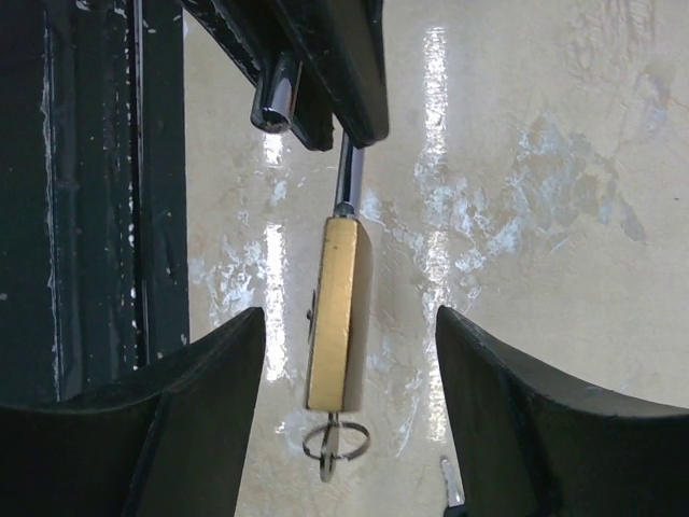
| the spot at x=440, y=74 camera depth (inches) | 12.1 |
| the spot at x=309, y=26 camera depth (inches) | 3.0 |
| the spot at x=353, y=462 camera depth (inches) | 12.5 |
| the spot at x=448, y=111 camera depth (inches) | 12.1 |
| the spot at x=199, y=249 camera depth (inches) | 12.6 |
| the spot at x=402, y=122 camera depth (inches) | 12.2 |
